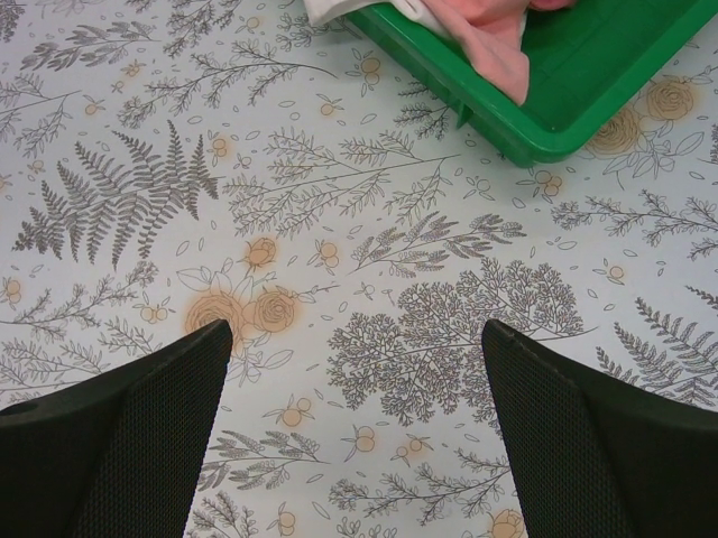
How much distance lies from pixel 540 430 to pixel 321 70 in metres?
0.276

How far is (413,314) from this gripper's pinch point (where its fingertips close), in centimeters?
12.6

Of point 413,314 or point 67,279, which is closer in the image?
point 413,314

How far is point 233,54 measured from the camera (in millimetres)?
312

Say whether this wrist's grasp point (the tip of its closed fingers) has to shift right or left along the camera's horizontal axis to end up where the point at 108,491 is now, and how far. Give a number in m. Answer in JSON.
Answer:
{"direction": "left", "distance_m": 0.043}

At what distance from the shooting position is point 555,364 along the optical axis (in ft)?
0.334

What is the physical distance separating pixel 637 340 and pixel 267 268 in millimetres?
227

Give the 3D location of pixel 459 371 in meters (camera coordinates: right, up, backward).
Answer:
(0.060, -0.058, -0.263)

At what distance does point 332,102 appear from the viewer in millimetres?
297

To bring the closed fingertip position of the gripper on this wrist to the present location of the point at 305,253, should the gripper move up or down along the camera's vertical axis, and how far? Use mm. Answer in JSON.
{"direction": "up", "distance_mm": 32}

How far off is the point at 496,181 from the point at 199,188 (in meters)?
0.197

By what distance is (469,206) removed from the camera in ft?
0.905

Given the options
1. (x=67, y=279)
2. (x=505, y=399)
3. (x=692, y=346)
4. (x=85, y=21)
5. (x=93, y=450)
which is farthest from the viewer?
(x=85, y=21)

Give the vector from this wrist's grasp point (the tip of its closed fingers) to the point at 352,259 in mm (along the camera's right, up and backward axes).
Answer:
(-3, 28, -131)

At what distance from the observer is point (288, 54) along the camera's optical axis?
0.306 meters

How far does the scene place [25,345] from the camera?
0.300m

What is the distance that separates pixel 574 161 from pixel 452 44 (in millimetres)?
108

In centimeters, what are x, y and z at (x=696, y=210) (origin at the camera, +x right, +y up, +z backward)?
(20.0, 3.8, -25.9)

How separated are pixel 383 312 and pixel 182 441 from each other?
0.576 feet

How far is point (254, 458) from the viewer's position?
27.0 cm

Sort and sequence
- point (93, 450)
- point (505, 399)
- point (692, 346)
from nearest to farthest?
point (93, 450), point (505, 399), point (692, 346)

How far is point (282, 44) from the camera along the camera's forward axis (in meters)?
0.308

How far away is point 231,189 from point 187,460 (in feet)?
0.711

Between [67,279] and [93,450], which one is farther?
[67,279]

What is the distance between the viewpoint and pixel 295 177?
0.293 meters

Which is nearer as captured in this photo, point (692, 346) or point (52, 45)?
point (692, 346)

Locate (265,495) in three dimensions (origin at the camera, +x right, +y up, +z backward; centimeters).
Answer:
(-5.7, -13.5, -26.6)
